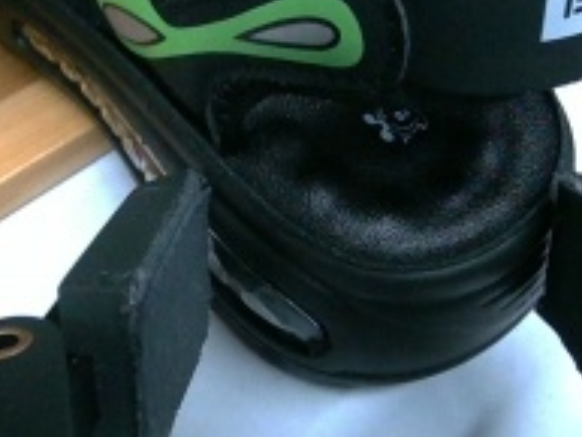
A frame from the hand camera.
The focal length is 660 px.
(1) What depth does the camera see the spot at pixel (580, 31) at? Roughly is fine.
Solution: around 8 cm
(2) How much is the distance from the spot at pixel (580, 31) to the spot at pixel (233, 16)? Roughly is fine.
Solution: around 5 cm
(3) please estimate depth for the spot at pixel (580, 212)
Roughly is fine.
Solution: around 8 cm
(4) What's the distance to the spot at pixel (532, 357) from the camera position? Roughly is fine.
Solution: around 12 cm
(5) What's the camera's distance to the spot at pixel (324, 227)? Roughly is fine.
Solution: around 9 cm
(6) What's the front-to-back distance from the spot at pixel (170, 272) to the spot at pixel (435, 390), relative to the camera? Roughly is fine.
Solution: around 4 cm
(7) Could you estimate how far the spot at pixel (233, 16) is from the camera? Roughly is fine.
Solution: around 9 cm
